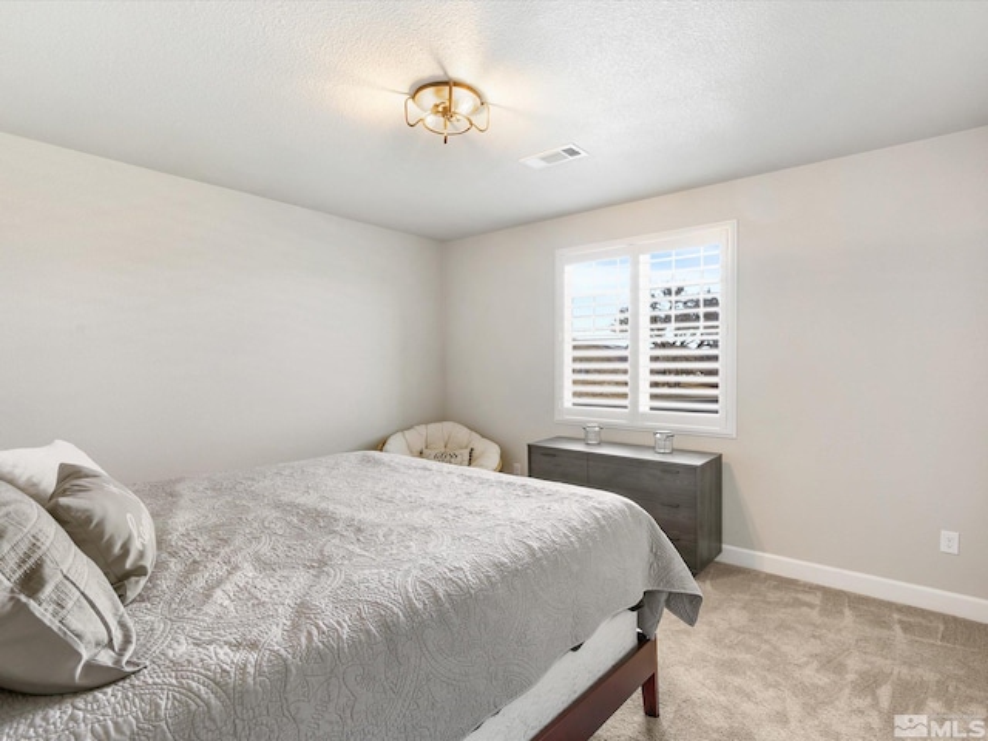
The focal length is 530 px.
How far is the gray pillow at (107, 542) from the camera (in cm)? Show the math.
Edges: (59, 464), (150, 575)
Physical size: about 33.2 cm
Apparent size = sqrt((150 - 59)^2 + (575 - 464)^2) = 144 px
Depth = focal length * physical size / apparent size = 530 * 33.2 / 144 = 122.2 cm
